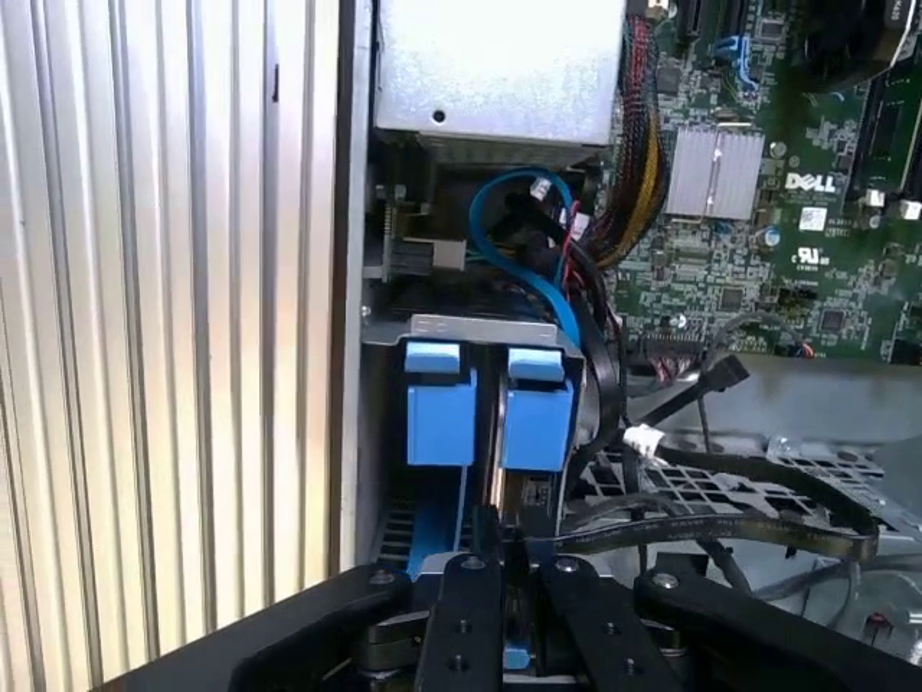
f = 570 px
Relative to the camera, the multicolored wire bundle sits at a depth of 22.0cm.
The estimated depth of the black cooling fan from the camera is 22.6cm.
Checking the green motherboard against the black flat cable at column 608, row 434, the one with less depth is the black flat cable.
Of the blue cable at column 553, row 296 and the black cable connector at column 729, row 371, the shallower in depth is the blue cable.
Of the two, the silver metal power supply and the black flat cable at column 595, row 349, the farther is the black flat cable.
